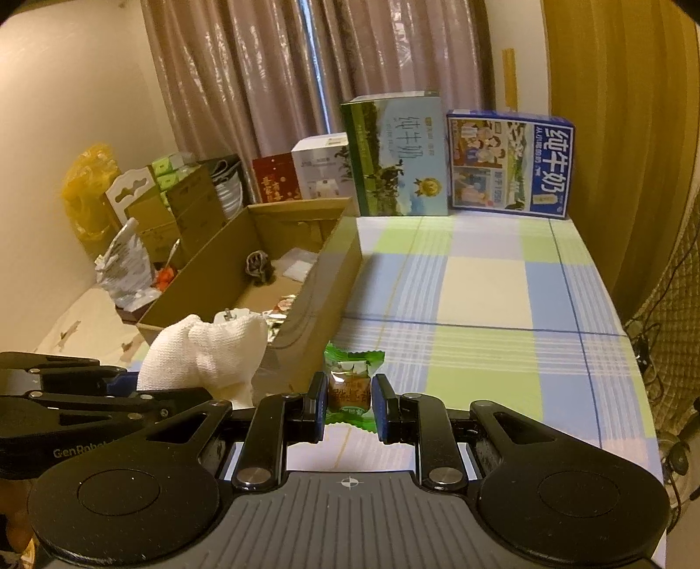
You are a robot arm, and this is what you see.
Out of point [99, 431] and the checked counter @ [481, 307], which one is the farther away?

The checked counter @ [481, 307].

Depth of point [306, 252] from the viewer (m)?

About 0.607 m.

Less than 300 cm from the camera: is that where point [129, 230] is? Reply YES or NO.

YES.

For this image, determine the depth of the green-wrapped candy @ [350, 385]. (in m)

About 0.137 m.

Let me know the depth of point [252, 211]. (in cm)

About 59.6 cm.

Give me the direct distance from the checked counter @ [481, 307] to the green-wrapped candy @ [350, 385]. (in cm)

About 39.5 cm.

